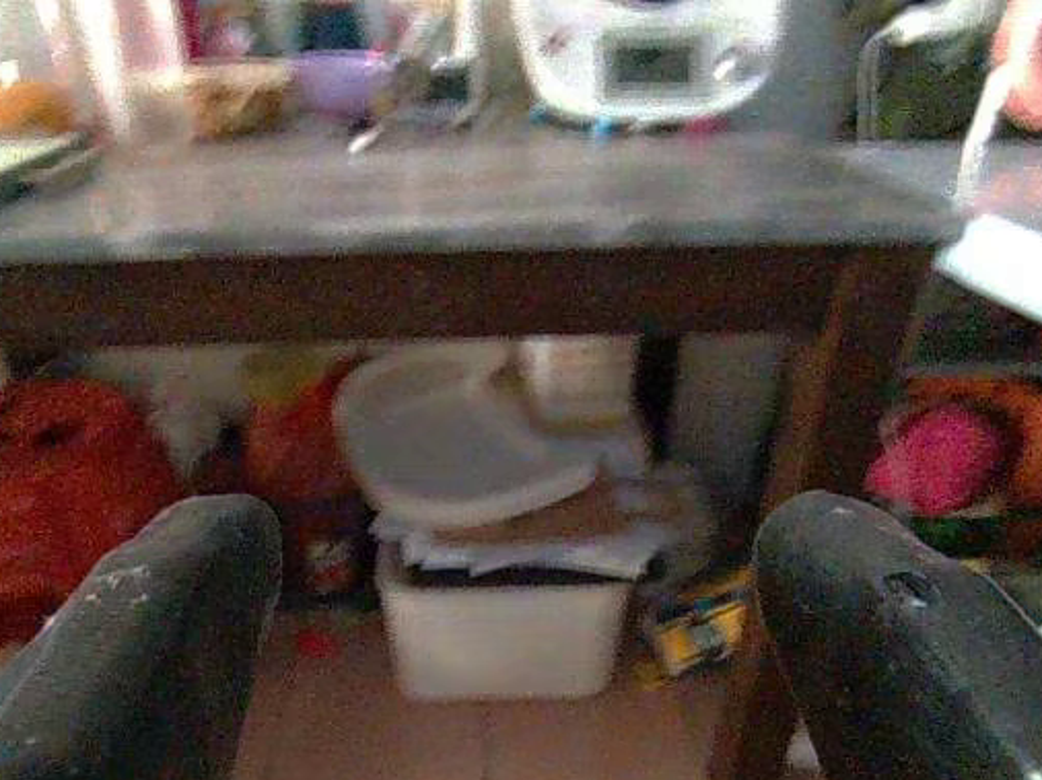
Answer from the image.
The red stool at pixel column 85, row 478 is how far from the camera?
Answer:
about 80.5 cm
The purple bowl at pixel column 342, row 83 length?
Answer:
about 10.2 cm
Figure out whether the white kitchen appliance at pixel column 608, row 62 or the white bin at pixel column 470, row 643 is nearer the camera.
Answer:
the white kitchen appliance
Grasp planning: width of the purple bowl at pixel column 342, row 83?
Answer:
about 7.2 cm
